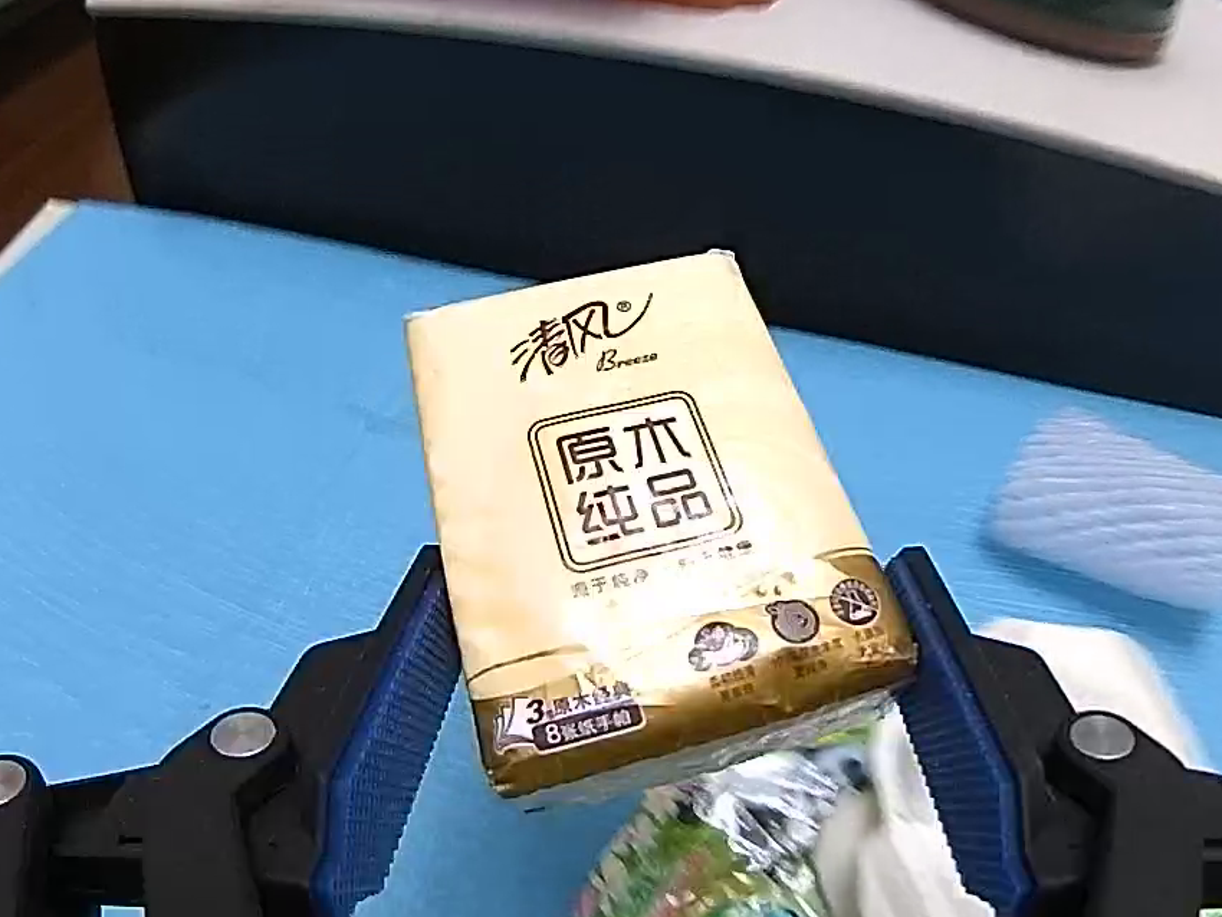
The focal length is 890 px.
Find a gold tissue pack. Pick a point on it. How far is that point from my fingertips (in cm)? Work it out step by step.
Where the fingertips would meet: pixel (676, 571), depth ≈ 13.1 cm
Gold tissue pack: pixel (664, 587), depth ≈ 10.1 cm
Ahead = object depth − fingertip depth = 10.1 − 13.1 = -3.0 cm
Right of the fingertips ≈ -0.1 cm
Down from the fingertips ≈ -0.6 cm
Distance = √(ahead² + right² + down²) = √((-3.0)² + (-0.1)² + (-0.6)²) = 3.1 cm
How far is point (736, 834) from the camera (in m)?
0.18
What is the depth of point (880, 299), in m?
0.32
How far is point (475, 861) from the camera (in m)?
0.18
